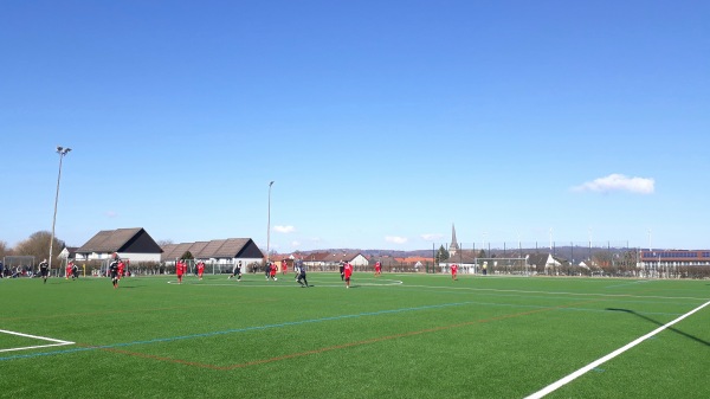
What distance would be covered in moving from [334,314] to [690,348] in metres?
9.62

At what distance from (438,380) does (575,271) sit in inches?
2581

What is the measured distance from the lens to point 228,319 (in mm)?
15422

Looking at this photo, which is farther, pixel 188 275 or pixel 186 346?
pixel 188 275

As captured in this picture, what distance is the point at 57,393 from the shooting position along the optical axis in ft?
22.5

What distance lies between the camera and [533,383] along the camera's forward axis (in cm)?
771

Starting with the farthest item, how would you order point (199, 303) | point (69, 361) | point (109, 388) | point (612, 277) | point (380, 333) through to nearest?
point (612, 277), point (199, 303), point (380, 333), point (69, 361), point (109, 388)

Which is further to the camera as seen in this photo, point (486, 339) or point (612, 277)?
point (612, 277)

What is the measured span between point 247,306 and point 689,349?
14.1m

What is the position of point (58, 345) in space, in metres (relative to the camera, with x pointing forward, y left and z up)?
(10.73, 5.94, -2.92)

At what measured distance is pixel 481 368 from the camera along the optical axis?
8.63 m

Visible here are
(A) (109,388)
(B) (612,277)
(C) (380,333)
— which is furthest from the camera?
(B) (612,277)

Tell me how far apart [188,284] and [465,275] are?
40.1 m

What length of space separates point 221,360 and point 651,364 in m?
7.34

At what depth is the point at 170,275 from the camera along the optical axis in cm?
6569

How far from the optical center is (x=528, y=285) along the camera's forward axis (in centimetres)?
3766

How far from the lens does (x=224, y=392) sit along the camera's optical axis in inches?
278

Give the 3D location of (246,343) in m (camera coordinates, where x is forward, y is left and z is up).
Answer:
(10.91, 2.21, -2.94)

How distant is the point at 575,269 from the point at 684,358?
62.2 meters

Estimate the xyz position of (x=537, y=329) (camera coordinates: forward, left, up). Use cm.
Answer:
(1357, -463, -330)

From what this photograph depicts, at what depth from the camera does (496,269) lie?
234ft

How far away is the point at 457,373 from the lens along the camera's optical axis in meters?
8.26

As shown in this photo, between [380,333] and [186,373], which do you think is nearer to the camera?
[186,373]
